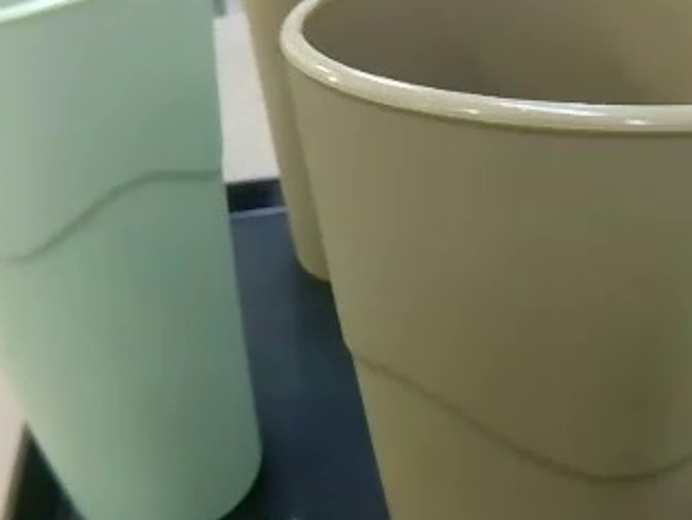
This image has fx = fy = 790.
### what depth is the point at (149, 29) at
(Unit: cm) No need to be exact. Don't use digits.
fifteen centimetres

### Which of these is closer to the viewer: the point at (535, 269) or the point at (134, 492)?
the point at (535, 269)

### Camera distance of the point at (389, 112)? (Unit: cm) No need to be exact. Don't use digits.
eight centimetres

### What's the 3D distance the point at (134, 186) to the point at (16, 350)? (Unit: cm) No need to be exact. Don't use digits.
six centimetres

